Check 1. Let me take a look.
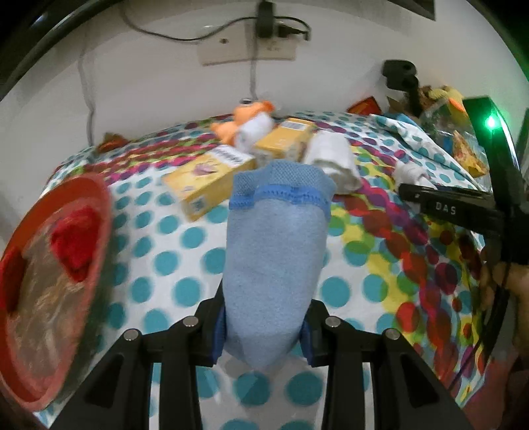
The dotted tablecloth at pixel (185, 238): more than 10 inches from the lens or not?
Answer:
no
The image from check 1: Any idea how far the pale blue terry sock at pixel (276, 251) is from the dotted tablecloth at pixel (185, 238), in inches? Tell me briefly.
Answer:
About 4.5 inches apart.
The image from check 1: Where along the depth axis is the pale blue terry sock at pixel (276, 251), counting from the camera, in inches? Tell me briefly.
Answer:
The depth is 3.3 inches.
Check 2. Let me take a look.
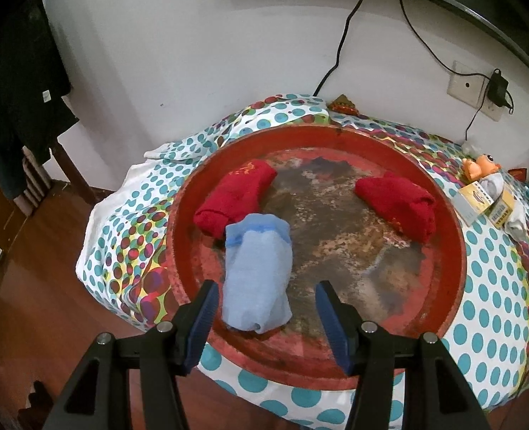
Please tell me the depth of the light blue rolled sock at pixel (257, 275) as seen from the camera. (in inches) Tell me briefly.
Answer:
Looks like 6.2 inches.
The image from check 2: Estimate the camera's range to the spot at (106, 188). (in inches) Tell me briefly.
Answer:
It's 41.6 inches away.
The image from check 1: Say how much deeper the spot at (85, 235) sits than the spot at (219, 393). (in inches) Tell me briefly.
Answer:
I'd say 1.8 inches.
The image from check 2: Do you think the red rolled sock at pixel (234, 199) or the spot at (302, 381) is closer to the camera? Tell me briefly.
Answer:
I'd say the spot at (302, 381).
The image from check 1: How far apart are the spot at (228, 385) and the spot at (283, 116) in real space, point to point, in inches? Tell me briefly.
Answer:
It comes to 15.4 inches.
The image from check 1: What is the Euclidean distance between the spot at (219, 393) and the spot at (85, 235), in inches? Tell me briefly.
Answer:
My estimate is 6.9 inches.
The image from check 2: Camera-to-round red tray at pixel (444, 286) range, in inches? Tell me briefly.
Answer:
It's about 6.3 inches away.
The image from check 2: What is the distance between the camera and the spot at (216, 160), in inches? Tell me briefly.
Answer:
Depth: 10.7 inches.
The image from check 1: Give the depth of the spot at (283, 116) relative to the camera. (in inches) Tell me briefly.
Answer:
I'd estimate 13.3 inches.
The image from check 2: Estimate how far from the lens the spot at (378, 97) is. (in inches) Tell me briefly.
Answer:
About 14.7 inches.
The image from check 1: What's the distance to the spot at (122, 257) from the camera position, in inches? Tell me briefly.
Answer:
6.3 inches or so.
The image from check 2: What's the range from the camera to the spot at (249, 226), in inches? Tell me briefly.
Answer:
It's about 7.2 inches away.
